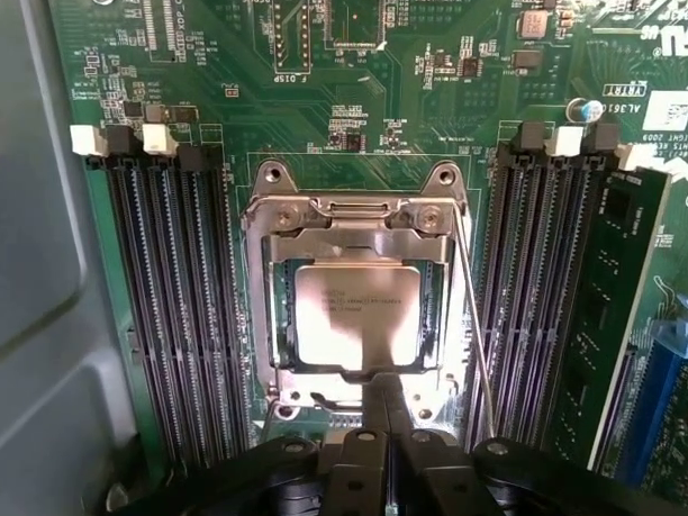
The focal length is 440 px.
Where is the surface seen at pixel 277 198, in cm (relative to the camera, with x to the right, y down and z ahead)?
(-2.1, -1.9, 14.3)

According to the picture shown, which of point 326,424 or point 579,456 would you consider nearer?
point 579,456

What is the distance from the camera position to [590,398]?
0.142m

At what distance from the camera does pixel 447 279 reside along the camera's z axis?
0.150 meters

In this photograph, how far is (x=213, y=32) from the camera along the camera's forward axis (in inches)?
5.15

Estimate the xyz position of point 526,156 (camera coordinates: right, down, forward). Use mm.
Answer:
(52, -29, 125)

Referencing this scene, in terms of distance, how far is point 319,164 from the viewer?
0.143 m

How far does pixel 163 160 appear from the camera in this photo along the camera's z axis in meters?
0.130

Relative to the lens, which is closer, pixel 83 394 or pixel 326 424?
pixel 83 394

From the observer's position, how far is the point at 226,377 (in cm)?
17.2

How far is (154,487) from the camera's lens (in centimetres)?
19.0

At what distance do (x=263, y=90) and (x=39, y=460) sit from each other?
131mm

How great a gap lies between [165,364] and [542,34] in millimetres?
170

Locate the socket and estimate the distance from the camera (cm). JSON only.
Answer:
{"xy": [360, 241], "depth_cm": 14.4}

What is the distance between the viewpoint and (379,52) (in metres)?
0.131

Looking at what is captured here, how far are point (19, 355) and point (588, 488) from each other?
14.4cm

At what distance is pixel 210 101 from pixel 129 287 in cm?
7.1

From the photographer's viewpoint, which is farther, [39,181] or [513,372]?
[513,372]
